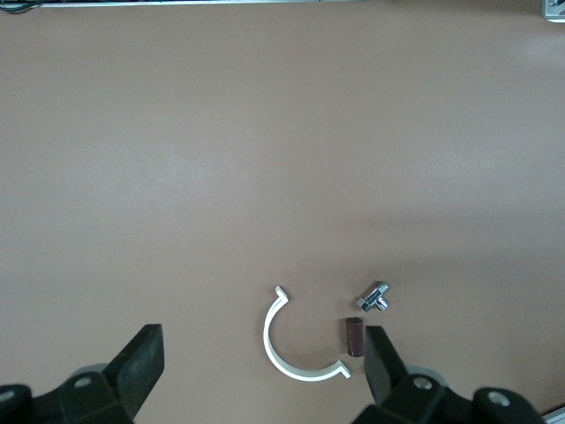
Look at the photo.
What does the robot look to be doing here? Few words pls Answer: Probably picking up small parts
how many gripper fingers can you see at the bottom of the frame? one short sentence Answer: Two gripper fingers are visible.
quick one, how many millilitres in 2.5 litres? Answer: 2500 millilitres
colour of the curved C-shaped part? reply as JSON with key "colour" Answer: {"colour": "white"}
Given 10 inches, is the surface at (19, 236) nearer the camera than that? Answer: No
